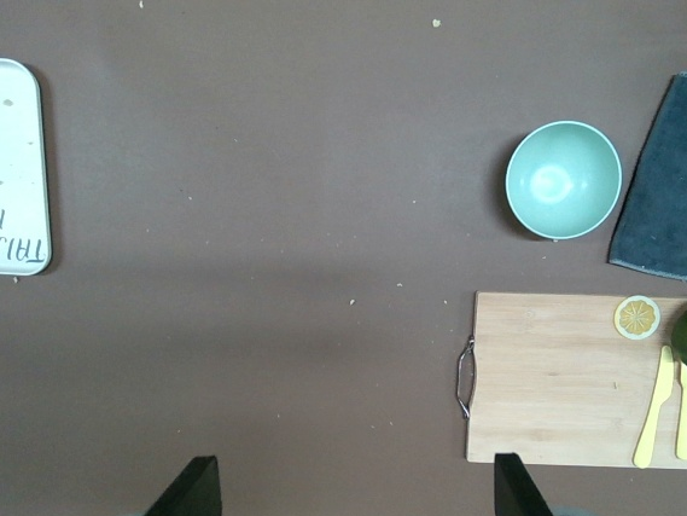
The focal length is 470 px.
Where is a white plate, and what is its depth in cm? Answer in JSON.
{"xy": [25, 235], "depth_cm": 60.7}
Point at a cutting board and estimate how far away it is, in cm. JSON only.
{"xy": [562, 389], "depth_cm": 61.9}
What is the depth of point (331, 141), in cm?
58.4
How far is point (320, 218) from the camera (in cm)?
60.0
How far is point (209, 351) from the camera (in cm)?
63.3
